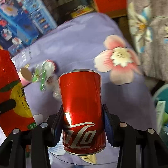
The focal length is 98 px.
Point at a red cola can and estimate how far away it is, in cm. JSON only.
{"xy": [82, 107], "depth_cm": 9.2}
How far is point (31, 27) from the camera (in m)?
0.404
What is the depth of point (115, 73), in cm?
23.0
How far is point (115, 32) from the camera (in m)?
0.281
